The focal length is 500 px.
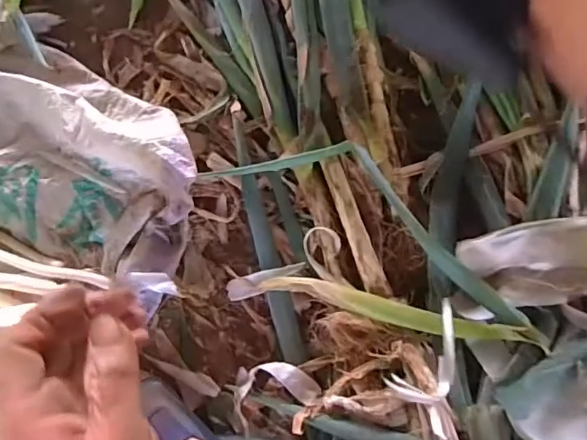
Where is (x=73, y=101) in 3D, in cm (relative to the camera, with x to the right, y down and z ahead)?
(-32.9, -17.7, 71.9)

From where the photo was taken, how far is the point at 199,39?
0.763m

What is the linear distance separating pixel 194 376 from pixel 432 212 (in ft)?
1.314

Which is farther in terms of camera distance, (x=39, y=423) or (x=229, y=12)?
(x=229, y=12)

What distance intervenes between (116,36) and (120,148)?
226 millimetres

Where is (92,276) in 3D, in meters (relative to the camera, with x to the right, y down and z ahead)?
(-0.297, 0.084, 0.712)

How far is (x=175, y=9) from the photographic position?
0.780 metres

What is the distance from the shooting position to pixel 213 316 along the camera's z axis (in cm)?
71.8

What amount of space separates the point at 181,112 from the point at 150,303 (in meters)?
0.299

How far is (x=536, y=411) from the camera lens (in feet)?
1.869

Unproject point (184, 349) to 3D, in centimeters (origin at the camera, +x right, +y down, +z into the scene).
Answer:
(-16.0, 19.1, 71.8)

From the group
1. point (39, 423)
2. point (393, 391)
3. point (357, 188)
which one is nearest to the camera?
point (39, 423)

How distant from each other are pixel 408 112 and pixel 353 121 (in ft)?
0.300

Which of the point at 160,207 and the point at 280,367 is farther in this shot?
the point at 160,207

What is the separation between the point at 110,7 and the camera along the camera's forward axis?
802 millimetres

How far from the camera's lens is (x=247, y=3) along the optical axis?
0.713m

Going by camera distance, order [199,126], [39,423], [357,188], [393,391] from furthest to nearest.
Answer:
1. [199,126]
2. [357,188]
3. [393,391]
4. [39,423]

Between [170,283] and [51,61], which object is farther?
[51,61]

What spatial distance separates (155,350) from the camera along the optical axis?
71.6cm

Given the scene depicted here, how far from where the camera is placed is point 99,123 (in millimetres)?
678

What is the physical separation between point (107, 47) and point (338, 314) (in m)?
0.557

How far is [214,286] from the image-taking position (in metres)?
0.732

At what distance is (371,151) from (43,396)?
54.8 cm
